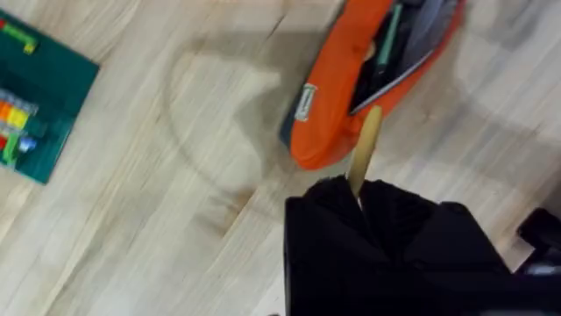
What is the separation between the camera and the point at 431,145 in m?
0.398

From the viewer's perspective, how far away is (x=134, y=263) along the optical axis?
0.416m

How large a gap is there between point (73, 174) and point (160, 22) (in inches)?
8.31

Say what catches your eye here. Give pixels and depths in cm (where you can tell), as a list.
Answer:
- green box [39,102]
- slim dark stick [387,46]: 34.0 cm
- bag [324,96]: 30.6 cm

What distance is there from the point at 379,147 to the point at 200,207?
0.779ft

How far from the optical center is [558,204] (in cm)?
42.0

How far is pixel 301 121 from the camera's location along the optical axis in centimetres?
34.1

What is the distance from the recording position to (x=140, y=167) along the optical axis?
15.39 inches

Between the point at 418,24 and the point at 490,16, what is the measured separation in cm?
10.9

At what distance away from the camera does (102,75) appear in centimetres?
36.8

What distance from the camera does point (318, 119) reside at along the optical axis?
312 millimetres

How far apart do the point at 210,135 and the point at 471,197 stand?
1.121ft

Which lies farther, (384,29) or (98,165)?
(98,165)

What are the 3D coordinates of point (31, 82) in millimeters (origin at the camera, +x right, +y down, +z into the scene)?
(-281, -89, 363)

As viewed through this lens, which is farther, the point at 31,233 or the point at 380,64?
the point at 31,233

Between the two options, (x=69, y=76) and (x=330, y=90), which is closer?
(x=330, y=90)

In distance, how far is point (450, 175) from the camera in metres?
0.407

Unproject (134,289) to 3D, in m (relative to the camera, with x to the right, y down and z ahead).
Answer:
(-0.190, 0.169, 0.423)
